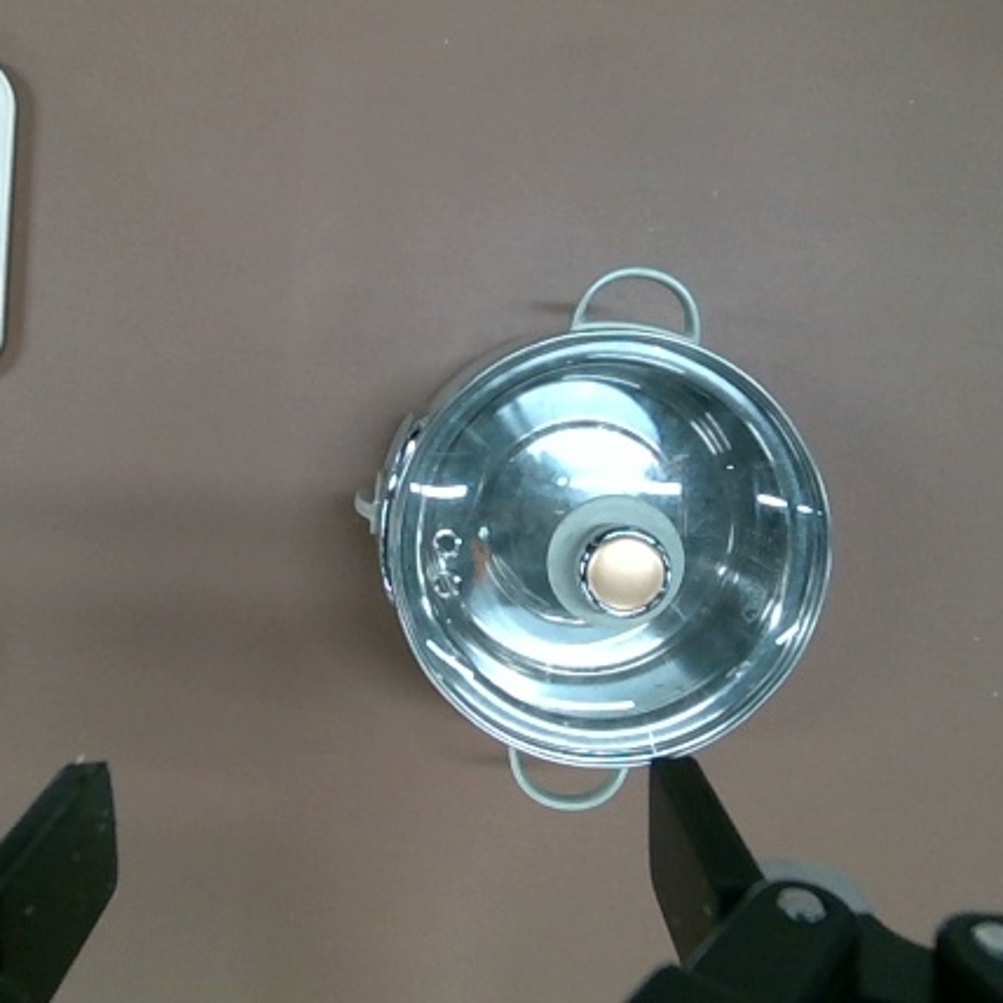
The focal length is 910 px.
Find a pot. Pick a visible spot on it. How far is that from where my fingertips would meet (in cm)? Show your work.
Where the fingertips would meet: at (381, 774), depth ≈ 16.4 cm
Pot: at (601, 521), depth ≈ 45.5 cm
Forward = object depth - fingertip depth = 45.5 - 16.4 = 29.1 cm
Right of the fingertips ≈ 9.1 cm
Down from the fingertips ≈ -2.1 cm
Total distance = sqrt(forward^2 + right^2 + down^2) = sqrt(29.1^2 + 9.1^2 + (-2.1)^2) = 30.6 cm
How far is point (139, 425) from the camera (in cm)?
62.5
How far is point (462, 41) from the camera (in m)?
0.605
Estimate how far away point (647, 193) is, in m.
0.611
